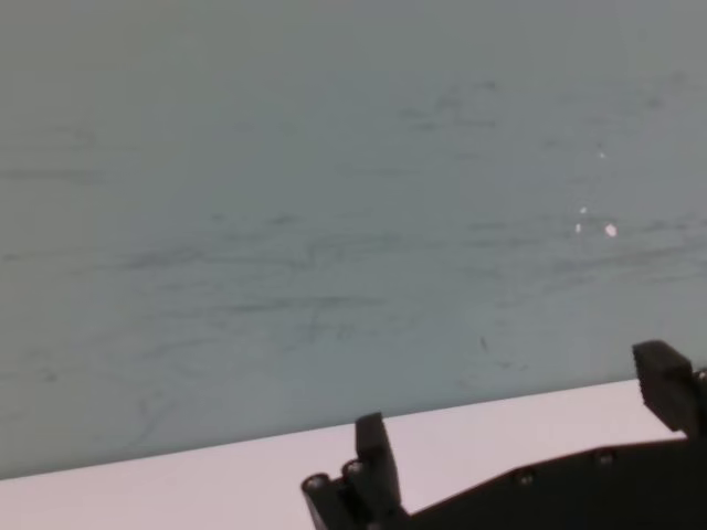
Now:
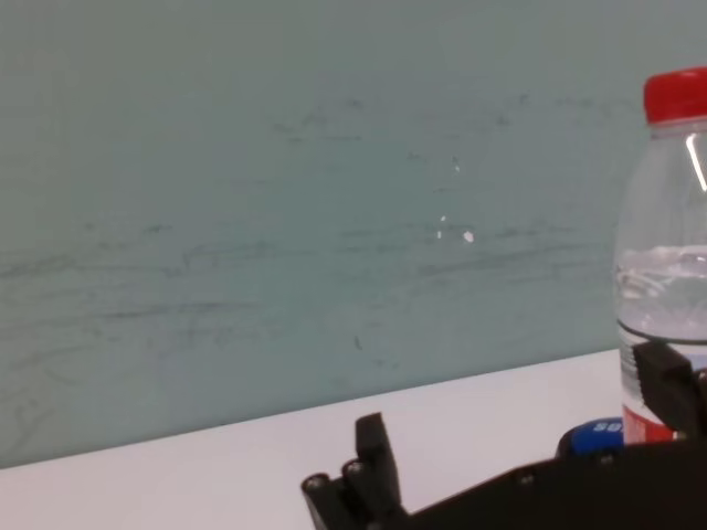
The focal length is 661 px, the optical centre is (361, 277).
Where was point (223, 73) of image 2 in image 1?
[354, 55]
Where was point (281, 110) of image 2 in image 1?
[412, 94]
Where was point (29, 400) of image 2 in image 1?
[153, 391]
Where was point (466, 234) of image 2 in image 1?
[609, 228]
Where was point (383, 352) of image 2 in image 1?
[511, 354]
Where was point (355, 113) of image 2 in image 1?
[491, 95]
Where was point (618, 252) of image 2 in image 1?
out of view
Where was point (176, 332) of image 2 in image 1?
[297, 327]
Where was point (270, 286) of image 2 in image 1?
[393, 281]
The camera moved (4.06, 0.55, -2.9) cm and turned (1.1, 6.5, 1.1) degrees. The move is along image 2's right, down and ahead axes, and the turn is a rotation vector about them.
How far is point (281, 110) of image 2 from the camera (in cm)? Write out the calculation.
Match in image 1: (412, 94)
Lens distortion: small
Without the rotation = (412, 94) rotated by (-1.1, -6.5, -1.1) degrees = (333, 108)
Shift in x = 333 - 281 = 52 px
Pixels from centre = 333 - 361 = -28 px
Depth = (focal length * move right - pixels from centre * move ahead) / shift = (661 * 4.06 - (-28) * (-2.9)) / 52 = (2683.66 - 81.2) / 52 = 2602.46 / 52 = 50.0 cm
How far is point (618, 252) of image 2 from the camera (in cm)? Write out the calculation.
Match in image 1: out of view, so can't triangulate
Depth ≈ 27.8 cm
